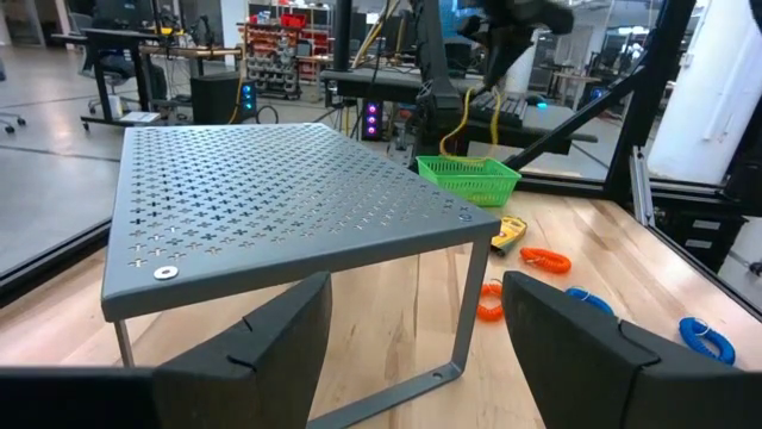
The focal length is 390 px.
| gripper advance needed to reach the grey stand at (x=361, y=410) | 4.2 in |
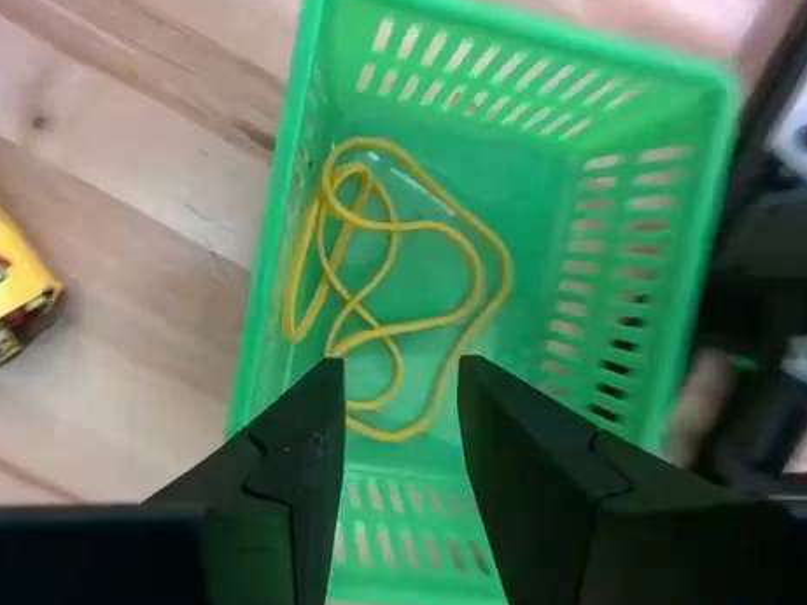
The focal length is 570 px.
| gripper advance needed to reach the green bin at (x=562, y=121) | 3.6 in |
